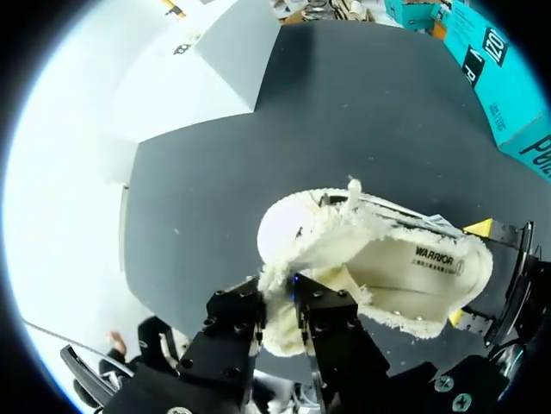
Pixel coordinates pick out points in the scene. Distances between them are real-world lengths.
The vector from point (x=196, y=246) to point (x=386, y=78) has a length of 38 centimeters.
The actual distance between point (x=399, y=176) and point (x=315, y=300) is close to 17 centimeters.
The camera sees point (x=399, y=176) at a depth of 17 centimeters.
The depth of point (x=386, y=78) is 18 centimeters.
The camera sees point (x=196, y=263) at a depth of 25 centimeters.
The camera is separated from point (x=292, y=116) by 22 centimeters.
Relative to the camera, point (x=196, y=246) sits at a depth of 26 centimeters.
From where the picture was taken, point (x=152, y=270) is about 30 centimeters away.
